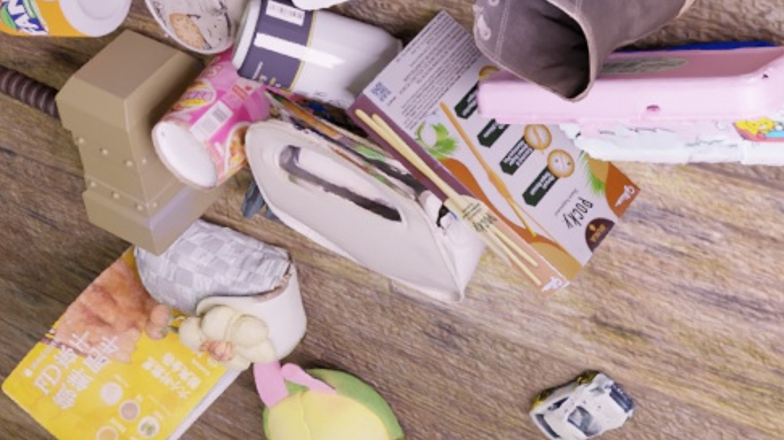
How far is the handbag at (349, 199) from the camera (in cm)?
111.0
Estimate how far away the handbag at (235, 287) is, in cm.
139.2
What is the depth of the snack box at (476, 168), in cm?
101.9
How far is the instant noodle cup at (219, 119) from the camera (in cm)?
120.1
